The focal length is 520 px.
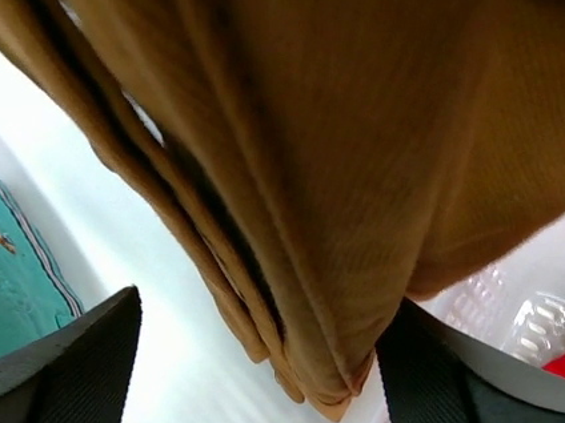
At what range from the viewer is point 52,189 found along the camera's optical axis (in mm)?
410

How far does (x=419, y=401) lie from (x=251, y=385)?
0.227 metres

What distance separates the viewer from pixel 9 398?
72 millimetres

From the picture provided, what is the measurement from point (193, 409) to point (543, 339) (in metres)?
0.207

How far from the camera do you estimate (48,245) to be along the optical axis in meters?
0.395

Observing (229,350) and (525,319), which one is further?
(229,350)

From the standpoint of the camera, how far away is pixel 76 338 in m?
0.101

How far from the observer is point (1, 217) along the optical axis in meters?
0.343

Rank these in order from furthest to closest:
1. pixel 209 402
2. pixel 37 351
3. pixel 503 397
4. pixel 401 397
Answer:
pixel 209 402 → pixel 401 397 → pixel 37 351 → pixel 503 397

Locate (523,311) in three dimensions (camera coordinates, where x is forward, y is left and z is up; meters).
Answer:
(0.280, -0.128, -0.054)

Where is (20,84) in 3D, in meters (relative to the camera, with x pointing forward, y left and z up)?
(0.456, 0.233, 0.113)

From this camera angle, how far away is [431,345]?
10.0 cm

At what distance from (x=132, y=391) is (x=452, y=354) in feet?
0.970

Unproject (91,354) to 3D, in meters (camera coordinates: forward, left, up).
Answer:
(0.104, 0.039, -0.030)

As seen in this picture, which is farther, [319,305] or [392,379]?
[392,379]

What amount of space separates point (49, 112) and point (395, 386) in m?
0.403

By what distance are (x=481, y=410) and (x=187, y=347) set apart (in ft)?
0.929

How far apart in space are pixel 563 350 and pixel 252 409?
0.575 ft

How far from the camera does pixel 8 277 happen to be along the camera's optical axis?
0.286 m

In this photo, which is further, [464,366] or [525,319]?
[525,319]

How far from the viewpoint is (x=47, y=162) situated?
0.419 meters

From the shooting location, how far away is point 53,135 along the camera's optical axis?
0.426 m

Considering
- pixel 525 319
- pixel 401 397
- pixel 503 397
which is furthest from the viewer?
pixel 525 319
